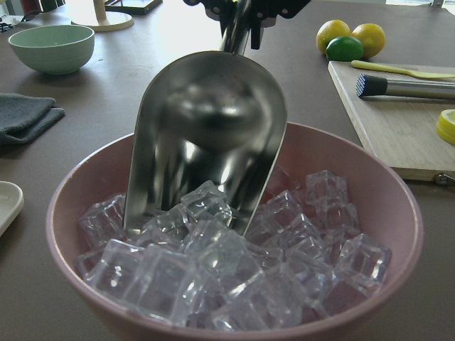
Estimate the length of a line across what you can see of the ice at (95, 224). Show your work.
Physical span ≈ 2.7 cm
Edge pixels: (81, 230), (122, 216)
Span in the image = √((122 - 81)² + (230 - 216)²) = 43 px
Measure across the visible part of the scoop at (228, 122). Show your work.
Physical span ≈ 10.0 cm
Edge pixels: (139, 110), (284, 130)
Span in the image = √((284 - 139)² + (130 - 110)²) = 146 px
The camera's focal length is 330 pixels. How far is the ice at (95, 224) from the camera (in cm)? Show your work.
Distance = focal length · physical span / span in the image = 330 · 2.7 / 43 = 20.7 cm
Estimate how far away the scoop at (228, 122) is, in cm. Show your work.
Distance = focal length · physical span / span in the image = 330 · 10.0 / 146 = 22.6 cm
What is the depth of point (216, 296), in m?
0.17
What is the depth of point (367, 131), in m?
0.41
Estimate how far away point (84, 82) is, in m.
0.55
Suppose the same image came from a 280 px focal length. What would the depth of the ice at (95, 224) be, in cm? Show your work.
Distance = focal length · physical span / span in the image = 280 · 2.7 / 43 = 17.6 cm
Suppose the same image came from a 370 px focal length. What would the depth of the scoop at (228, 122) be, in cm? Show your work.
Distance = focal length · physical span / span in the image = 370 · 10.0 / 146 = 25.3 cm
